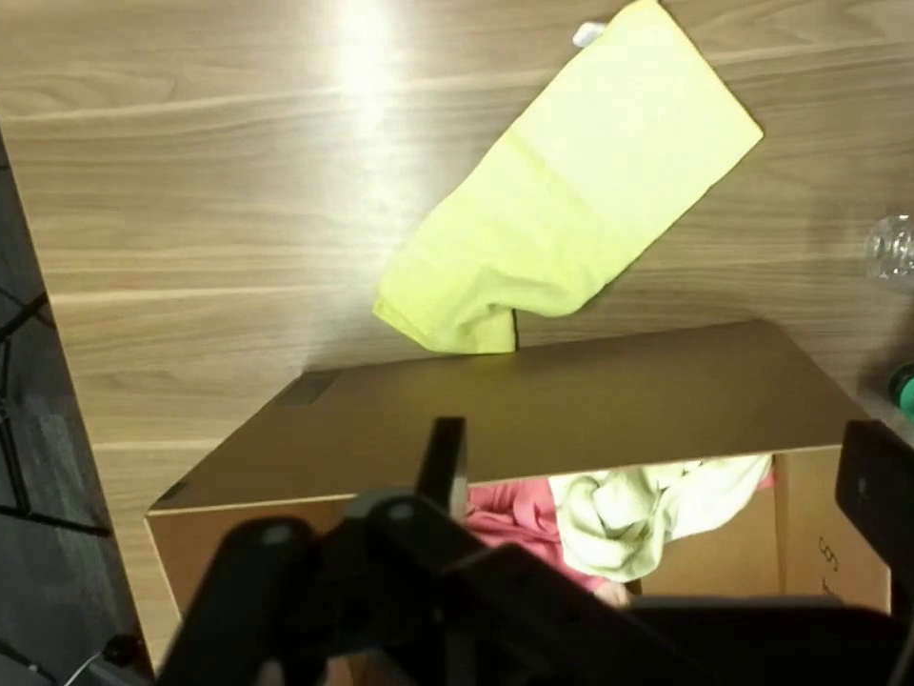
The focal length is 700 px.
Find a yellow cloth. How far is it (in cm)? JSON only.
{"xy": [637, 130], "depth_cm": 58.9}
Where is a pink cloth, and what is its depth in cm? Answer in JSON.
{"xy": [509, 513], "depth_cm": 65.8}
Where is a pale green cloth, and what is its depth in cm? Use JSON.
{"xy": [628, 508], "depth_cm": 61.9}
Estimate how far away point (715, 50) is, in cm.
57.8
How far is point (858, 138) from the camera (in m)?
0.591
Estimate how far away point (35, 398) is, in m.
1.594
